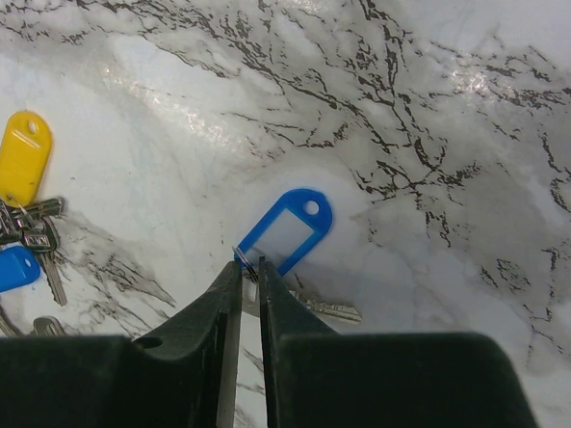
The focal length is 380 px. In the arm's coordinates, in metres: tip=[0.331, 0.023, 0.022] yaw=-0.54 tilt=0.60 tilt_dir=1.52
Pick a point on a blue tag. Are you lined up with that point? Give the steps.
Blue tag: pixel (15, 269)
Spot straight below the gripper: (257, 259)
Offset right in the image ≈ -0.137 m
Offset up in the image ≈ -0.025 m
Image right, in the arm's axes = (cos(yaw), sin(yaw)) = (cos(-0.54), sin(-0.54)) = (0.858, -0.514)
Image up, in the arm's axes = (-sin(yaw), cos(yaw)) = (0.514, 0.858)
Move = offset right × image right + offset up × image up = -0.137 × (0.858, -0.514) + (-0.025) × (0.514, 0.858) = (-0.130, 0.049) m
New position = tip + move = (0.331, 0.023) + (-0.130, 0.049) = (0.201, 0.072) m
Distance to move = √((-0.130)² + 0.049²) = 0.139 m
Lined up (within 0.02 m)? 0.139 ≥ 0.02, so no
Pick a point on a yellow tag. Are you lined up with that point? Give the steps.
Yellow tag: pixel (26, 142)
Spot straight below the gripper: (257, 259)
Offset right in the image ≈ -0.107 m
Offset up in the image ≈ 0.044 m
Image right, in the arm's axes = (cos(yaw), sin(yaw)) = (cos(-0.54), sin(-0.54)) = (0.858, -0.514)
Image up, in the arm's axes = (-sin(yaw), cos(yaw)) = (0.514, 0.858)
Move = offset right × image right + offset up × image up = -0.107 × (0.858, -0.514) + 0.044 × (0.514, 0.858) = (-0.069, 0.093) m
New position = tip + move = (0.331, 0.023) + (-0.069, 0.093) = (0.262, 0.116) m
Distance to move = √((-0.069)² + 0.093²) = 0.116 m
Lined up (within 0.02 m)? 0.116 ≥ 0.02, so no
